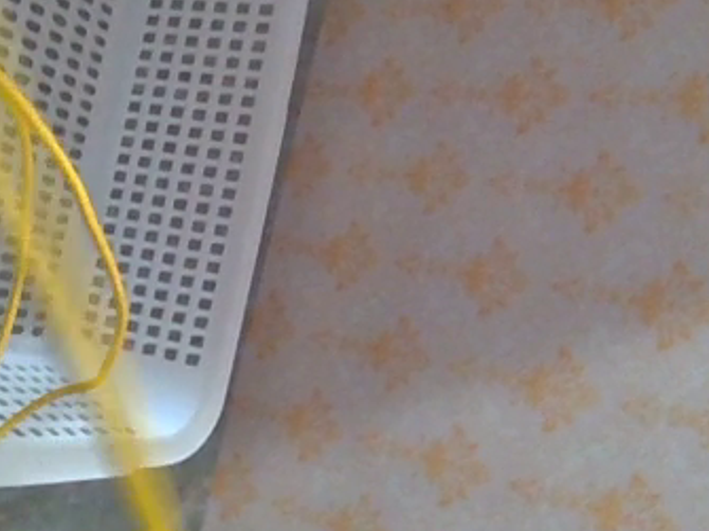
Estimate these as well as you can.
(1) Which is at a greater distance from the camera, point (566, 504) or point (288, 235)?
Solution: Point (288, 235).
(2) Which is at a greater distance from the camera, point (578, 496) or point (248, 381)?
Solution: Point (248, 381).
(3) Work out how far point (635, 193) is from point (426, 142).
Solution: 6.5 inches.
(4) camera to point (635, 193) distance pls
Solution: 23.8 inches.
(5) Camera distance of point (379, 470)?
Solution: 25.6 inches.
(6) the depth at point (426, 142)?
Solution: 27.0 inches.
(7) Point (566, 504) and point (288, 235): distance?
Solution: 12.2 inches.
